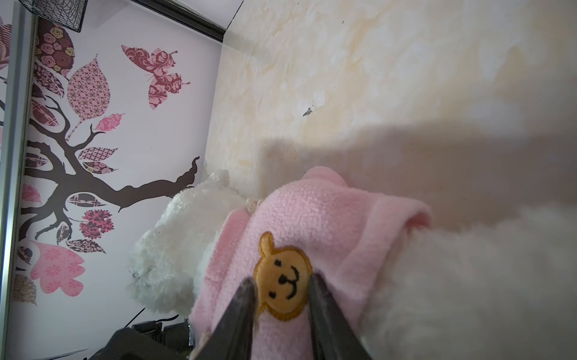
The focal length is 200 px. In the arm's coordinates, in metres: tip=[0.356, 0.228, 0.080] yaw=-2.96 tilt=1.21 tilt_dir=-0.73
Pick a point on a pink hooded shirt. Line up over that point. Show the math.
Pink hooded shirt: at (325, 228)
Spot straight below the gripper: (277, 285)
Offset right in the picture ≈ 0.027 m
Offset up in the picture ≈ 0.023 m
Picture right, in the arm's axes = (cos(yaw), sin(yaw)) = (cos(-2.96), sin(-2.96)) = (-0.984, -0.181)
Picture up, in the arm's axes = (-sin(yaw), cos(yaw)) = (0.181, -0.984)
Move = offset right × picture right + offset up × picture up = 0.027 × (-0.984, -0.181) + 0.023 × (0.181, -0.984) = (-0.022, -0.028) m
New position = tip + move = (0.356, 0.228) + (-0.022, -0.028) = (0.334, 0.200) m
Length of the move = √((-0.022)² + (-0.028)²) = 0.036 m
Lined up before the move (within 0.02 m)? 0.036 ≥ 0.02, so no
